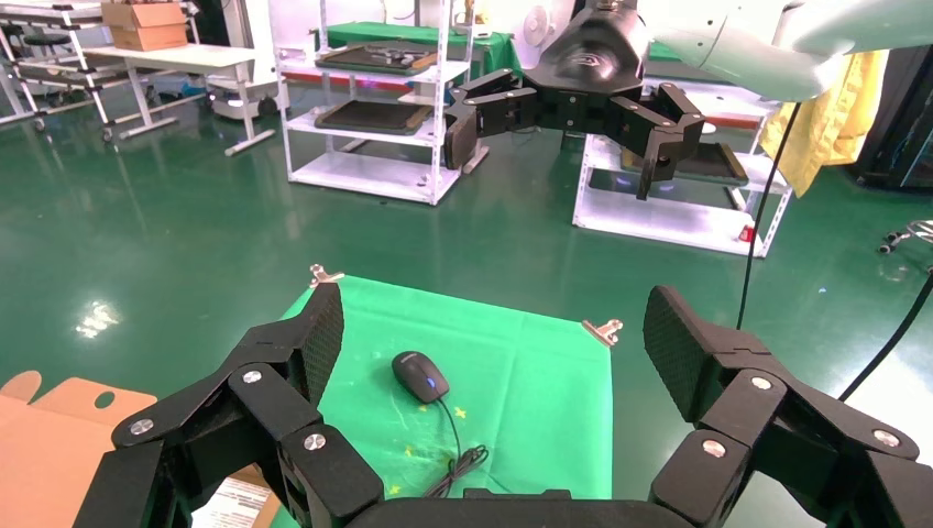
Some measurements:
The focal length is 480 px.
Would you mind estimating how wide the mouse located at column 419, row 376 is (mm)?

Around 53 millimetres.

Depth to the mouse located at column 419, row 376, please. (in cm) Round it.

Around 69 centimetres.

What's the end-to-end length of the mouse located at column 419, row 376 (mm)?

Around 88 millimetres.

